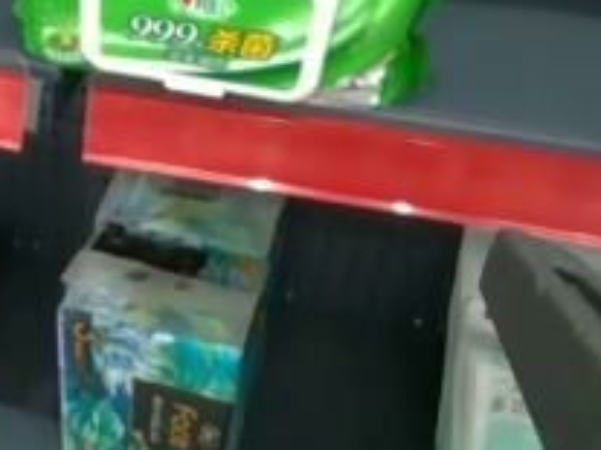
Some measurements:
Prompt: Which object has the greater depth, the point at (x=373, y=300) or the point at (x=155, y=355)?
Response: The point at (x=373, y=300).

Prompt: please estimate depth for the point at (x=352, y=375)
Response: 35.3 inches.

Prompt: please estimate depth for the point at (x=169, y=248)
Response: 27.4 inches.

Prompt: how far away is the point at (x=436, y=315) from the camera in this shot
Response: 37.5 inches.

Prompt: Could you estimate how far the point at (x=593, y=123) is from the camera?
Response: 19.8 inches.

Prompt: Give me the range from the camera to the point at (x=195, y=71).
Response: 18.5 inches.

